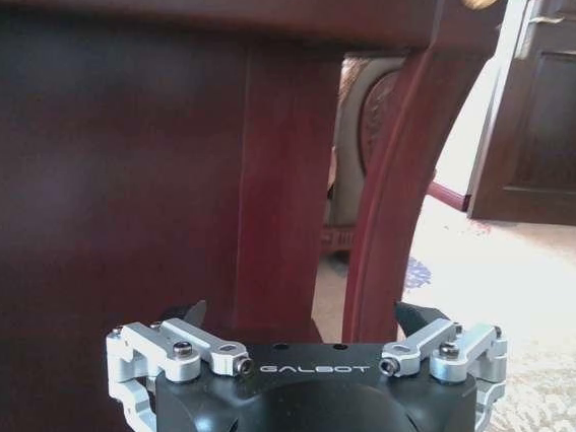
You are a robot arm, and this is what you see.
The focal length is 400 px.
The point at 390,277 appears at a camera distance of 507 millimeters.
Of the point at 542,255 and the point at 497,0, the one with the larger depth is the point at 542,255.
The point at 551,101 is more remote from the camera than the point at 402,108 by 1387 millimeters.
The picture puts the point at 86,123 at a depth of 689 millimeters.
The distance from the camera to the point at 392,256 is 497 millimeters.
